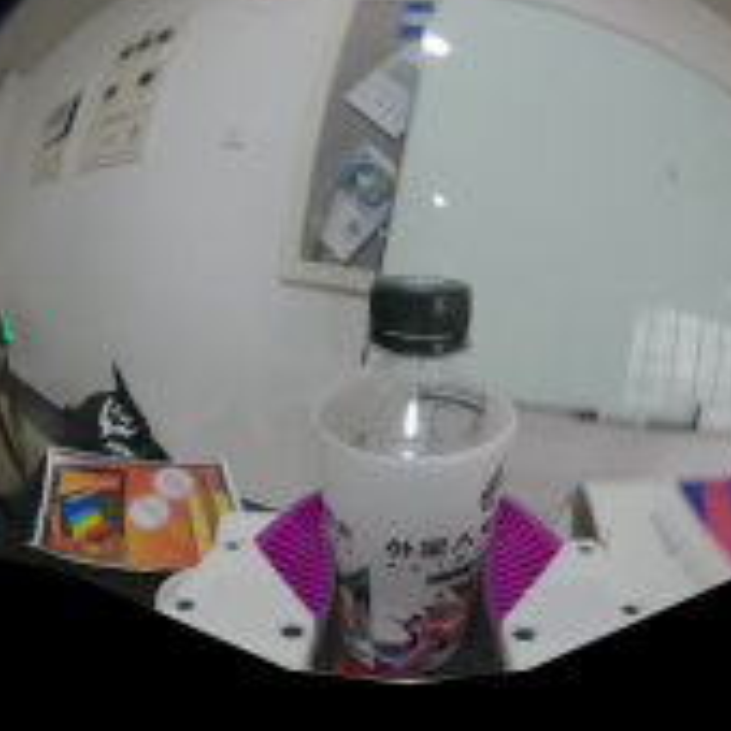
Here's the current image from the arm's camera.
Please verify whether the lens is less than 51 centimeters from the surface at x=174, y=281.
Nope.
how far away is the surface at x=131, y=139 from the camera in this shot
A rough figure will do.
108 centimeters.
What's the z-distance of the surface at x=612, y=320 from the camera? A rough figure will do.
57 centimeters.
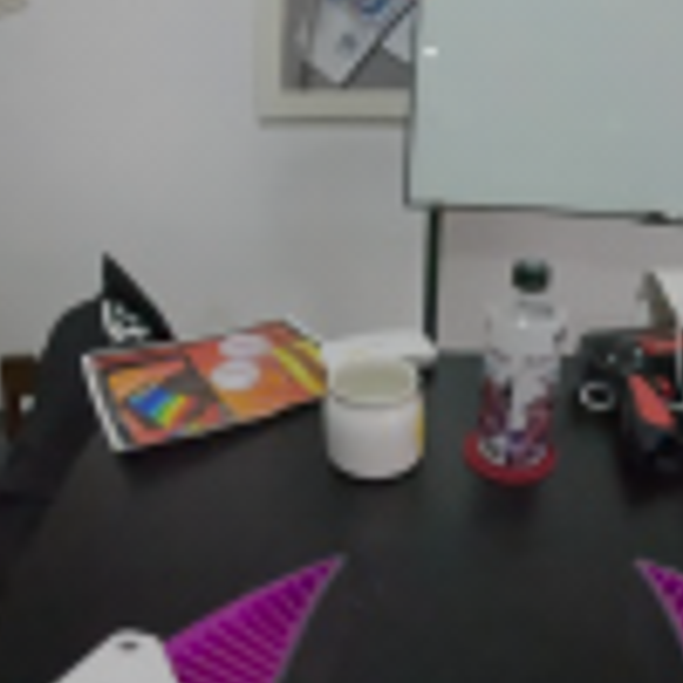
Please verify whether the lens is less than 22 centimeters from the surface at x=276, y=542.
Nope.
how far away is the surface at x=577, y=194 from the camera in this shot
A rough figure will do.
90 centimeters.
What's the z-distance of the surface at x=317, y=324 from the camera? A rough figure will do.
156 centimeters.
